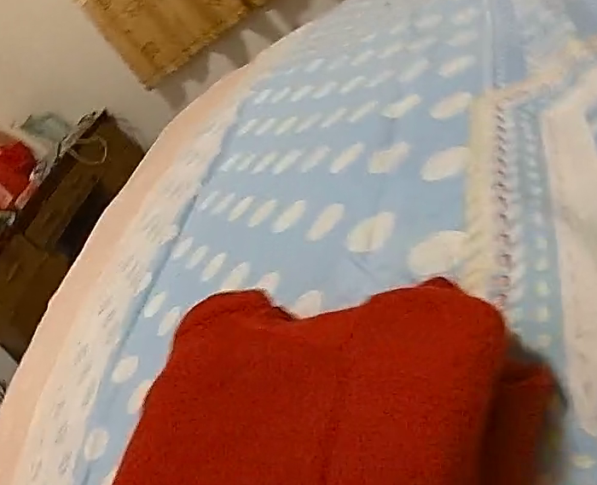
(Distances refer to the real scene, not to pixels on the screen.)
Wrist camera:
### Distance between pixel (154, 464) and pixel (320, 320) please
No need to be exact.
95 mm

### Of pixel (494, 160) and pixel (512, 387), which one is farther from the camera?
pixel (494, 160)

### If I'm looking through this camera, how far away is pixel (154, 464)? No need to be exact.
205 mm

